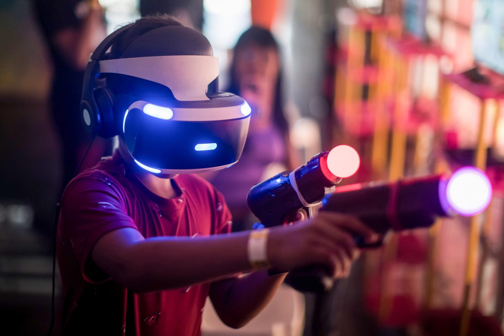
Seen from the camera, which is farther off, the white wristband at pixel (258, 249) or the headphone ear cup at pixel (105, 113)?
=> The headphone ear cup, by depth.
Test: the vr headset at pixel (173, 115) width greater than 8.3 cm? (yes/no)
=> Yes
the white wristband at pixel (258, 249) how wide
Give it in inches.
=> Approximately 0.9 in.
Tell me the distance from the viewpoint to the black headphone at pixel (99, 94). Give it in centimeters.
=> 104.2 cm, roughly.
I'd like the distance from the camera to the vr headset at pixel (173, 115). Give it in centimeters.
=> I'd estimate 95.5 cm.
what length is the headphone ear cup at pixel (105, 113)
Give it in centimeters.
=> Around 7.2 cm long.
